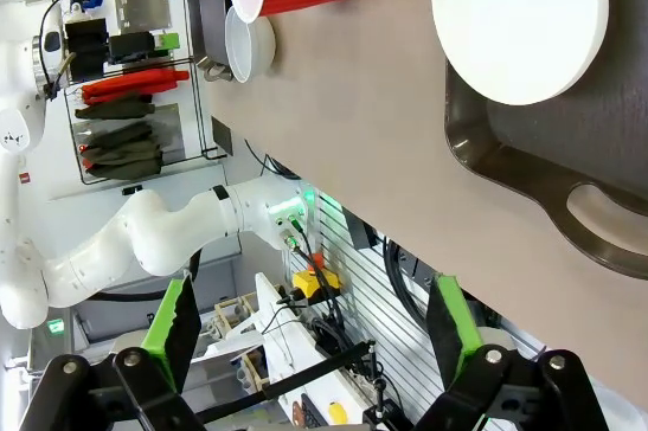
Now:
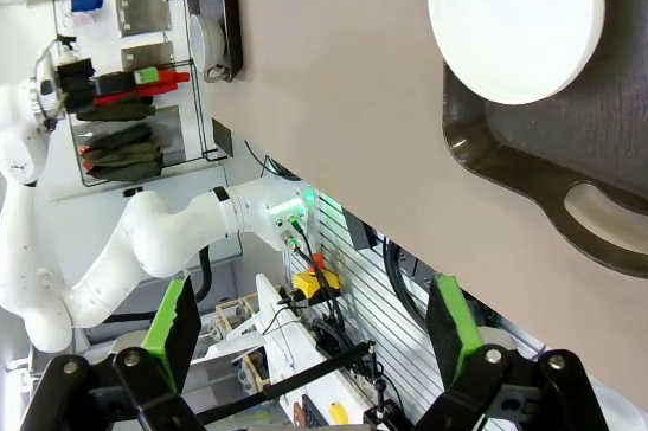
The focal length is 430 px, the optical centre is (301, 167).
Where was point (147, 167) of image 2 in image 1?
[146, 165]
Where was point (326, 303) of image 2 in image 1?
[325, 303]
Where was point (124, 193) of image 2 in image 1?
[124, 191]
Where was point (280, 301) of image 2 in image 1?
[279, 300]
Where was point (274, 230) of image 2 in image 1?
[274, 229]
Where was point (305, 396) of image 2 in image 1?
[304, 395]
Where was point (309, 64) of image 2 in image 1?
[310, 63]
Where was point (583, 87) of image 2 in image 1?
[586, 87]
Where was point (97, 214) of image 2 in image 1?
[96, 212]
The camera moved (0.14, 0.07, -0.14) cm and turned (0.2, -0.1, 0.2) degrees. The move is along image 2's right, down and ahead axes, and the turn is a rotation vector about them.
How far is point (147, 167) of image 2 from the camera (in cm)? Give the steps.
Same point in image 1: (146, 165)
Lens distortion: too large to triangulate
Estimated depth ≈ 390.5 cm
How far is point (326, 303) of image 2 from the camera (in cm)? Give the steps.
Same point in image 1: (325, 303)
Lens distortion: small
Without the rotation = (325, 303) rotated by (-0.2, 0.1, -0.2) degrees = (326, 305)
Shift in y = 305 - 303 = 2 px, too small to triangulate
Estimated depth ≈ 95.1 cm
